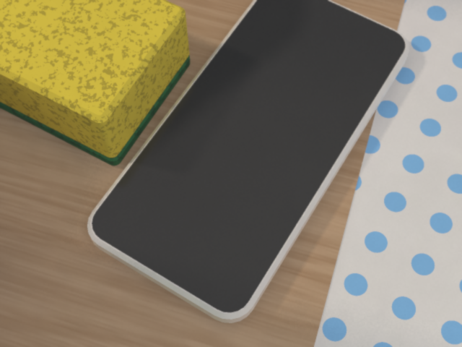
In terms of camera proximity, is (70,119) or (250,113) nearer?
(70,119)

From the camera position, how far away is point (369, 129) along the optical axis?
0.992ft

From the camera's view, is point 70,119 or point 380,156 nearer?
point 70,119

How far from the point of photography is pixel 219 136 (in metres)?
0.292

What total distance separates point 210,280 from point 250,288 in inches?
0.59

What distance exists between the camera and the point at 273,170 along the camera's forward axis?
28.5 centimetres

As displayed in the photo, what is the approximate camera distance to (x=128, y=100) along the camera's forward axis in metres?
0.274

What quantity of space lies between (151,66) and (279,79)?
0.187 feet

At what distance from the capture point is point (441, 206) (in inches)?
11.28

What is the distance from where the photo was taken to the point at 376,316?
0.267 m

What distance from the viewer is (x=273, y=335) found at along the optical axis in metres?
0.263

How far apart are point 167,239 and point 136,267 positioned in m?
0.015

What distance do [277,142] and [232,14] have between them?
0.245ft

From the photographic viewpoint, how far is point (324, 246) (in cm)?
27.9

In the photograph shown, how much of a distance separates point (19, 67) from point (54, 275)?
0.262 feet

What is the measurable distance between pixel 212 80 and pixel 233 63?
12 mm

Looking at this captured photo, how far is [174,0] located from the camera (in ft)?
1.097

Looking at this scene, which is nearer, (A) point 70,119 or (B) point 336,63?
(A) point 70,119

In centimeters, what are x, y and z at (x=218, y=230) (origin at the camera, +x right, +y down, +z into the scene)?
(-0.5, 2.1, 27.3)

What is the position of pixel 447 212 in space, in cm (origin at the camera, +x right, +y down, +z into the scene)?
(8.5, 1.5, 28.5)

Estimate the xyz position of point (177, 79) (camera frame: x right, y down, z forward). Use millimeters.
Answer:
(-23, -40, 312)
